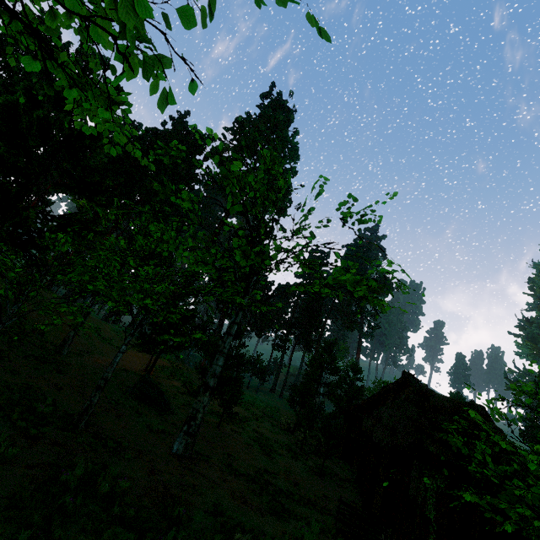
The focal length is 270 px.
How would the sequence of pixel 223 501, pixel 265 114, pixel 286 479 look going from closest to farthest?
pixel 223 501, pixel 286 479, pixel 265 114

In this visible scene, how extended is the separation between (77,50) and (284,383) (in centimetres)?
6300

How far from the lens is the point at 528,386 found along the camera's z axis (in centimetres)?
548

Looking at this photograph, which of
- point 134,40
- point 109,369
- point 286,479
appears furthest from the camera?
point 286,479

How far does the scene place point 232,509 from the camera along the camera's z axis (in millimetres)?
7613

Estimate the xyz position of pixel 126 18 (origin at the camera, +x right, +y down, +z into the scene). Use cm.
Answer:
(-66, -116, 125)

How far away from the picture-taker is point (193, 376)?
32.9 meters

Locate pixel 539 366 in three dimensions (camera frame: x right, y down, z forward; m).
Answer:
(5.74, 2.06, 5.75)

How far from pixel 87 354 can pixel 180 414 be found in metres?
11.7

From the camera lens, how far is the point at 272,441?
65.5ft

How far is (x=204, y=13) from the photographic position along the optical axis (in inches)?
46.5

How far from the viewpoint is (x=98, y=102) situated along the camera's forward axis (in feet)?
10.2

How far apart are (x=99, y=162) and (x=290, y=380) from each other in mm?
75320

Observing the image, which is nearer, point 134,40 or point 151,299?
point 134,40

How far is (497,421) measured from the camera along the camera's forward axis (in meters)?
4.52

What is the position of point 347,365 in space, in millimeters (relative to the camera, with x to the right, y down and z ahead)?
(18622, 23099, 65125)

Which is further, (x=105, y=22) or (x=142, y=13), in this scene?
(x=105, y=22)

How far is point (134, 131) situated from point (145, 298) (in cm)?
475

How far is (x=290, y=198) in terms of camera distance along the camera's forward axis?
49656 mm

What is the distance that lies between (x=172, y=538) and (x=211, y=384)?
17.7 ft

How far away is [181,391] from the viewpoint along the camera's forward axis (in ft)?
80.1

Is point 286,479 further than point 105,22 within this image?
Yes

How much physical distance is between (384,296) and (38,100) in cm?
7639
